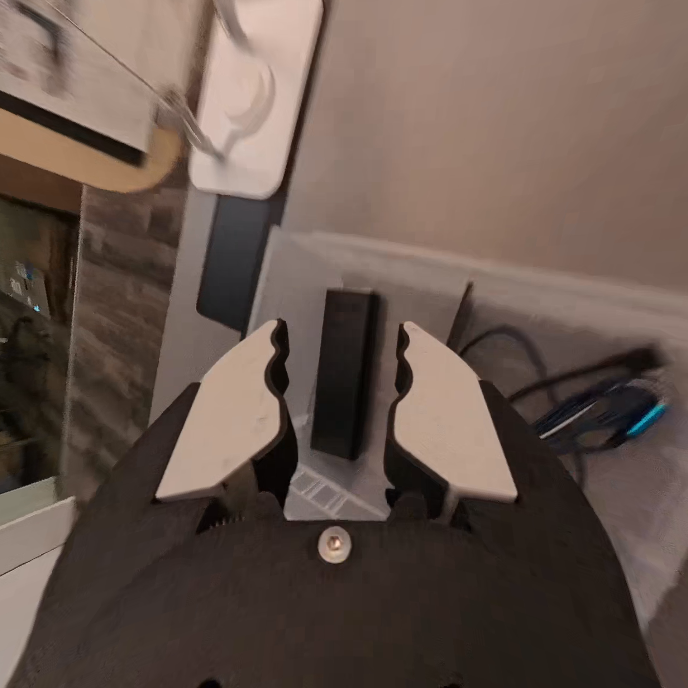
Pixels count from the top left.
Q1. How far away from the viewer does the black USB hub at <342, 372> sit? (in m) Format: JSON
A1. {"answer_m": 0.275}

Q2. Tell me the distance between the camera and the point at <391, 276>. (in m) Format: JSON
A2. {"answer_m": 0.280}

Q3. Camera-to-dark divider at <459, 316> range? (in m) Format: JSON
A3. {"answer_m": 0.252}

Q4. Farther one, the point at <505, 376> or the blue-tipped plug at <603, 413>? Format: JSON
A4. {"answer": "point at <505, 376>"}

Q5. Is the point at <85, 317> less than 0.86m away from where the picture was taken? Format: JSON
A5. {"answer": false}

